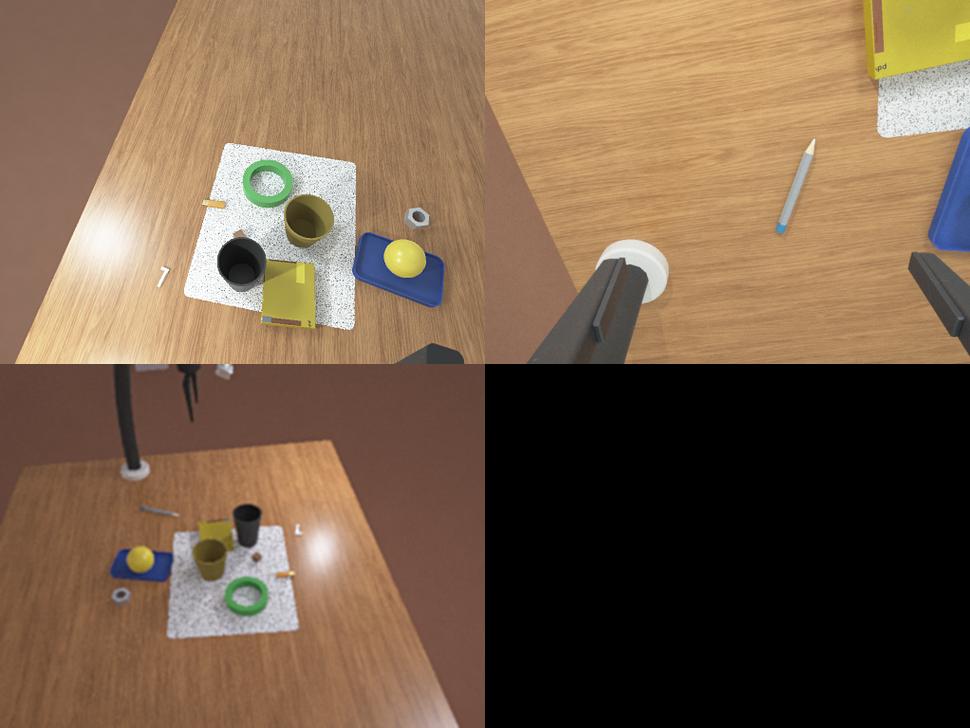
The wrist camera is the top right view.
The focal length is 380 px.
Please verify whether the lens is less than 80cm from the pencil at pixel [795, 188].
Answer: yep
